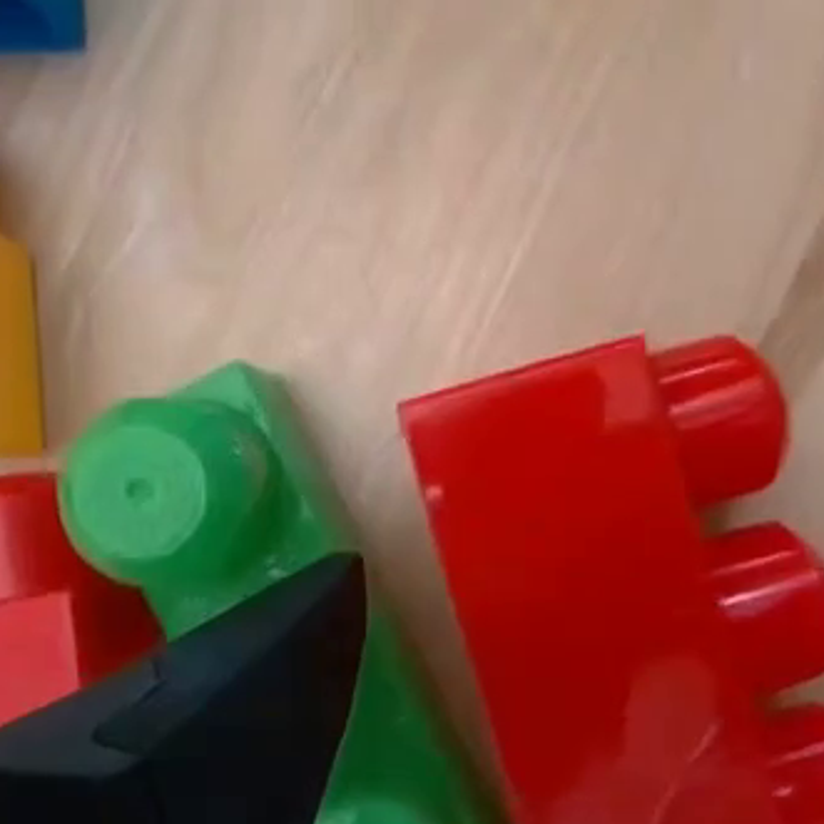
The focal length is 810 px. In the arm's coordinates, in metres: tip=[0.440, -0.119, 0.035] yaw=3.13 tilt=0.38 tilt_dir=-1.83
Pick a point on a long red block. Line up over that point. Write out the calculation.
Long red block: at (588, 598)
Going straight down, the gripper lands at: (597, 589)
Offset right in the picture ≈ -0.002 m
Offset up in the picture ≈ -0.001 m
Picture right, in the arm's axes = (cos(yaw), sin(yaw)) = (cos(3.13), sin(3.13)) = (-1.000, 0.012)
Picture up, in the arm's axes = (-sin(yaw), cos(yaw)) = (-0.012, -1.000)
Move = offset right × picture right + offset up × picture up = -0.002 × (-1.000, 0.012) + (-0.001) × (-0.012, -1.000) = (0.002, 0.001) m
New position = tip + move = (0.440, -0.119) + (0.002, 0.001) = (0.442, -0.118) m
Length of the move = √(0.002² + 0.001²) = 0.002 m
Lined up before the move (within 0.02 m)? 0.002 < 0.02, so yes
